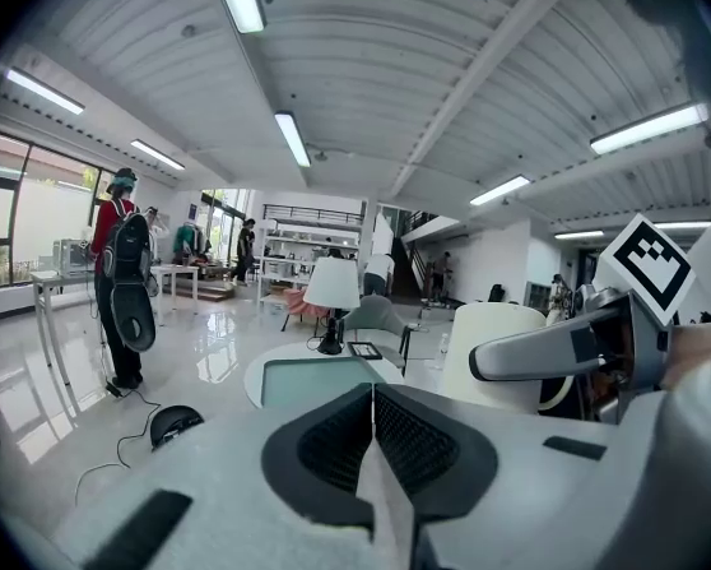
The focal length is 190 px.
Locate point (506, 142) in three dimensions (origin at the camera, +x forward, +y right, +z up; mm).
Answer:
(1707, 1878, 1856)

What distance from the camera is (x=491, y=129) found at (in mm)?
1615

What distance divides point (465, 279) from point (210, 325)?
6.137 m

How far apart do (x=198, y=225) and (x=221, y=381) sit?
4.899 metres

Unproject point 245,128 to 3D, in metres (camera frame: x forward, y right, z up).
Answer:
(2.196, -1.650, 2.291)

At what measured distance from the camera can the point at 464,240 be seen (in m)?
5.333

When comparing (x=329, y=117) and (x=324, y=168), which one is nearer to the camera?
(x=329, y=117)

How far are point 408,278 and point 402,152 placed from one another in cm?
409.9

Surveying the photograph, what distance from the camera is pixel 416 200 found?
163.39 inches

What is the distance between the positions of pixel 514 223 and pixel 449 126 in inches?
139.42

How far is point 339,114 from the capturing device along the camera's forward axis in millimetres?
1966

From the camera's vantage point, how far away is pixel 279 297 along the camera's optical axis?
140.69 inches

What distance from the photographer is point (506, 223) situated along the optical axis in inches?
158.03

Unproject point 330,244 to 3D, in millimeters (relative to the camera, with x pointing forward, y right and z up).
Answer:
(3921, -515, 839)

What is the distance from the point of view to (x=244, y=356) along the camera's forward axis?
6.102ft

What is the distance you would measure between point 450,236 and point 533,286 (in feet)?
9.374

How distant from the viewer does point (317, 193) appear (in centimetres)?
410.9

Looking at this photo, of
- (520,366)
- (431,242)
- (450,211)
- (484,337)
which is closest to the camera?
(520,366)

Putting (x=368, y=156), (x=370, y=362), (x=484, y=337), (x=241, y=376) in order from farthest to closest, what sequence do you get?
(x=368, y=156), (x=241, y=376), (x=370, y=362), (x=484, y=337)

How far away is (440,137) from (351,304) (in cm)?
271.0

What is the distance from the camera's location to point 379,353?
736mm

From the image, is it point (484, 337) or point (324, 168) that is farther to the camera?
point (324, 168)

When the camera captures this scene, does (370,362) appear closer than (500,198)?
Yes
